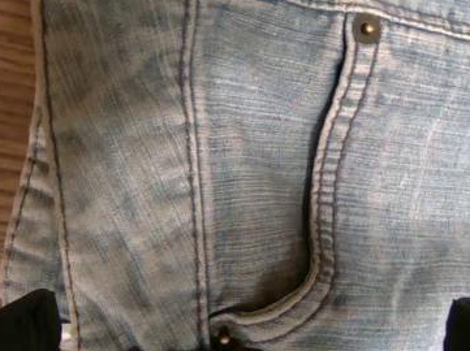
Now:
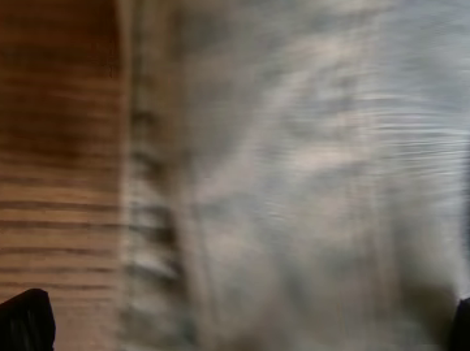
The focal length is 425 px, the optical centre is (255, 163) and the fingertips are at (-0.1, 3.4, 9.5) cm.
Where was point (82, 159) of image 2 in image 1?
[16, 118]
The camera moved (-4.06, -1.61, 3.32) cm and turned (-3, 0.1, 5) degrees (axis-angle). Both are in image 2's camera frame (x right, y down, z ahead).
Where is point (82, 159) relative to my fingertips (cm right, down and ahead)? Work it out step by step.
In image 1: (16, 118)
Lens distortion: small
Without the rotation = (16, 118) rotated by (3, -0.1, -5) degrees = (10, 117)
Disparity in x = 10 - 82 = -72 px
Pixels from centre = 10 - 255 = -245 px
Depth = (focal length * move right - pixels from centre * move ahead) / disparity = (425 * (-4.06) - (-245) * 3.32) / (-72) = (-1725.5 - (-813.4)) / (-72) = -912.1 / (-72) = 12.7 cm
Right of the camera = (x - centre x) * depth / focal length = (82 - 255) * 12.7 / 425 = -5.2 cm
Down from the camera = (y - centre y) * depth / focal length = (159 - 163) * 12.7 / 425 = -0.1 cm
From the fingertips = (right, down, depth) - fingertips = (-5.2, -0.1, 12.7) - (-0.1, 3.4, 9.5) = (-5.1, -3.5, 3.2) cm
Between the fingers? no
